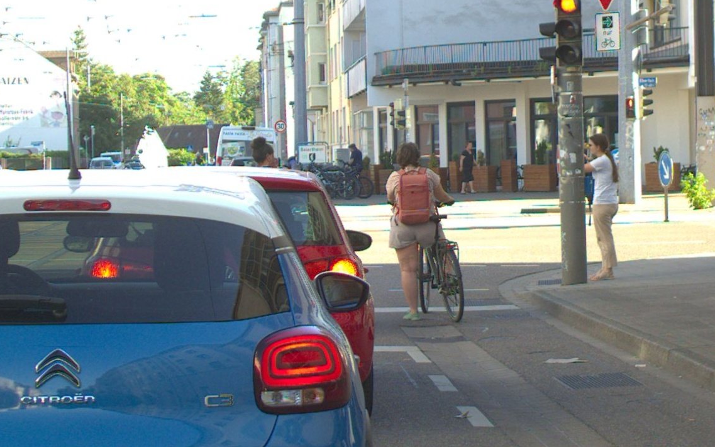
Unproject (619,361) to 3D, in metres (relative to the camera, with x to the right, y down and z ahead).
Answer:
(1.94, 1.02, 16.03)

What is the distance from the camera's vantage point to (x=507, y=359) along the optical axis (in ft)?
54.6

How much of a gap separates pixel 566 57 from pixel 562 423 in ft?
203

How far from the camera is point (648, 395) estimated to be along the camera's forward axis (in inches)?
539

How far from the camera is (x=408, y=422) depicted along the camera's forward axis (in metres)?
12.5

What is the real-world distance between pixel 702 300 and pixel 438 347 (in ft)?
9.70

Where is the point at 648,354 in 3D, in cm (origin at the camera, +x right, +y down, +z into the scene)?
(220, 99, 1635)

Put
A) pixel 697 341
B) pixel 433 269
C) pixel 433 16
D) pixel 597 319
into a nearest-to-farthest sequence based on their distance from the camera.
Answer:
pixel 697 341, pixel 597 319, pixel 433 269, pixel 433 16

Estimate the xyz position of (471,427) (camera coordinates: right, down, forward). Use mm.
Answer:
(660, 1179, 12554)

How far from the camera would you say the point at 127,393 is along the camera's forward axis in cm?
561

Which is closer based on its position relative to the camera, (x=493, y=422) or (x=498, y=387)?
(x=493, y=422)

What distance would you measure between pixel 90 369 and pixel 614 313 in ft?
44.7

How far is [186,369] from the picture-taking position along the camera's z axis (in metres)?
5.66

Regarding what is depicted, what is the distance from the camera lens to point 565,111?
70.0 meters

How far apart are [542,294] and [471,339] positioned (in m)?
4.07

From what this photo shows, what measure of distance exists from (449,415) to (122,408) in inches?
295

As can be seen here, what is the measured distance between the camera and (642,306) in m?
19.4

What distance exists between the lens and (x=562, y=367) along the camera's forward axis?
625 inches

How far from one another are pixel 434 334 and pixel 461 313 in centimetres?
177

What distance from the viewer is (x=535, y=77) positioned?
70.2 meters

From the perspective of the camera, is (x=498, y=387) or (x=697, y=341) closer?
(x=498, y=387)

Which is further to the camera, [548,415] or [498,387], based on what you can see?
[498,387]

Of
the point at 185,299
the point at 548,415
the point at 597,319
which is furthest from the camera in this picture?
the point at 597,319
